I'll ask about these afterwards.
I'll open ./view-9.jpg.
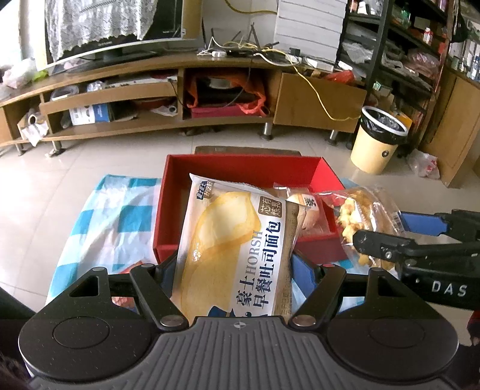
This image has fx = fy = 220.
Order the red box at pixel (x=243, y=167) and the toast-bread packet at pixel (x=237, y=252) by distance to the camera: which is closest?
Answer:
The toast-bread packet.
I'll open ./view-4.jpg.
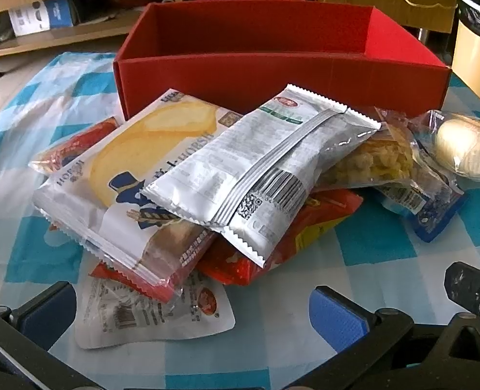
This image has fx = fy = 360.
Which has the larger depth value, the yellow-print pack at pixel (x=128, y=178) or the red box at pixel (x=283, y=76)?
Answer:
The red box.
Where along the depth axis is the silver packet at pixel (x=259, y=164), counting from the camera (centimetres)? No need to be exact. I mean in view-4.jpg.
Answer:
Around 18 cm.
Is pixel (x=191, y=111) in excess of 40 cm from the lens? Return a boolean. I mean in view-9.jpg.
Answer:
True
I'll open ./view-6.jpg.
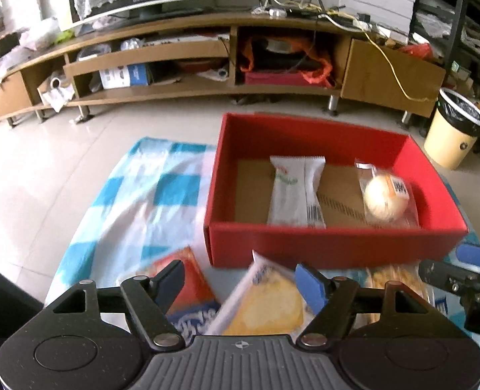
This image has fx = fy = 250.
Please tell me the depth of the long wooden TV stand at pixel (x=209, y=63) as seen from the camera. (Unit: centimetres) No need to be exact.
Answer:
Around 93 cm.
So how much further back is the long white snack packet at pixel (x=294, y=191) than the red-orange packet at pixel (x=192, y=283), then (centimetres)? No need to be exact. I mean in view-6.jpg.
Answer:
Around 8 cm.
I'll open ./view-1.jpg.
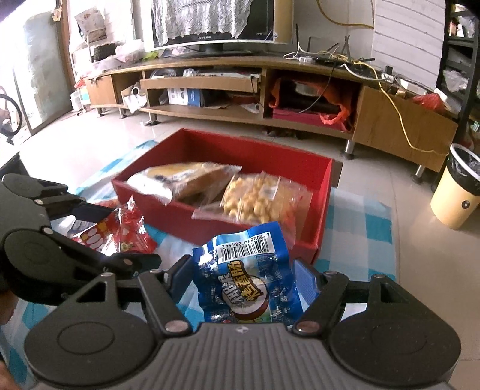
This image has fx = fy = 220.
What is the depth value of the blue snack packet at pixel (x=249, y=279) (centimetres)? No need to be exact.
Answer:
Around 13 cm.
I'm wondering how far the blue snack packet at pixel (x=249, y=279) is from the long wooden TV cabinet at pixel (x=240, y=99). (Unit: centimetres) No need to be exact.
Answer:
Around 111 cm.
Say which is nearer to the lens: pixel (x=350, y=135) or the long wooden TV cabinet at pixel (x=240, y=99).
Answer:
Pixel (x=350, y=135).
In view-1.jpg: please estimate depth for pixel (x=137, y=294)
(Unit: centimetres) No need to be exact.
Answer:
Around 8 cm.
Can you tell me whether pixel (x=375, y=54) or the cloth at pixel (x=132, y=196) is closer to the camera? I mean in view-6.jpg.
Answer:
The cloth at pixel (x=132, y=196).
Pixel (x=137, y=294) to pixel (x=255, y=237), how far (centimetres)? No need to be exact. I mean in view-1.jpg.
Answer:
Around 8 cm.
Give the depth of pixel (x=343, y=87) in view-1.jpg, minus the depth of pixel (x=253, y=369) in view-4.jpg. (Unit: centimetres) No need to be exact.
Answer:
63 cm.
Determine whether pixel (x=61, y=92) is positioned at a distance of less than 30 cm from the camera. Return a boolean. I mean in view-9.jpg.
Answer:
False
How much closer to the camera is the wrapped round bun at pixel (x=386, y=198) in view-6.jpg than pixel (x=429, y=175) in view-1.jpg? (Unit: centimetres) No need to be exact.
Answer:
55 cm.
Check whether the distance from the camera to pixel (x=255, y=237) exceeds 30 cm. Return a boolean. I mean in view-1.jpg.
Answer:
False
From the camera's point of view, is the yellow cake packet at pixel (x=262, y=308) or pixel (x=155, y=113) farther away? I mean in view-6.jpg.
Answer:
Pixel (x=155, y=113).
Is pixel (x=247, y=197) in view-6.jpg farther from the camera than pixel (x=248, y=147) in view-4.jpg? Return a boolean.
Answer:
True
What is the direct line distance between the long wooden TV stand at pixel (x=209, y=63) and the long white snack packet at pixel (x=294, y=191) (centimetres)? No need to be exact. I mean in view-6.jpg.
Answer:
Around 87 cm.
